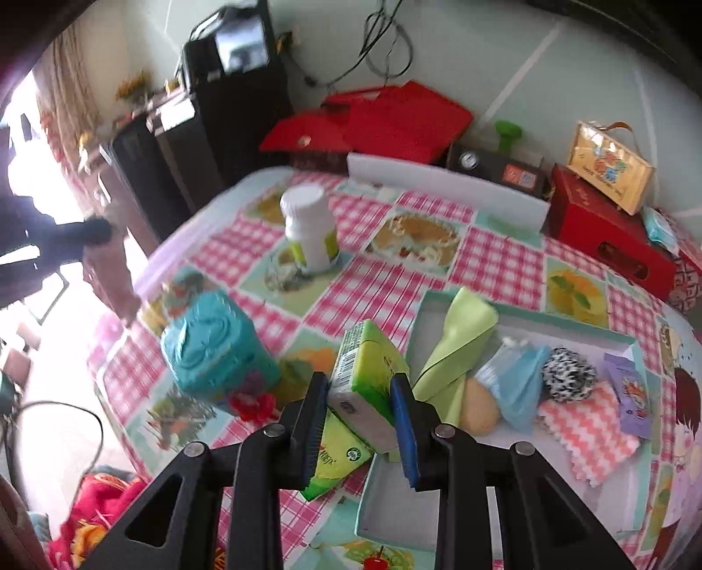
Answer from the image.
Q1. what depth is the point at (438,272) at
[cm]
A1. 31.7cm.

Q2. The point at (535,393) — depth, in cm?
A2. 18.4cm.

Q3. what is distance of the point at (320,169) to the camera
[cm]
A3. 70.4cm.

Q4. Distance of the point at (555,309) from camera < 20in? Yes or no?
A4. Yes.

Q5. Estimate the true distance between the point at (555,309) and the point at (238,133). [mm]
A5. 814mm.

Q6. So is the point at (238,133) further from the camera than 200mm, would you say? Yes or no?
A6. Yes.

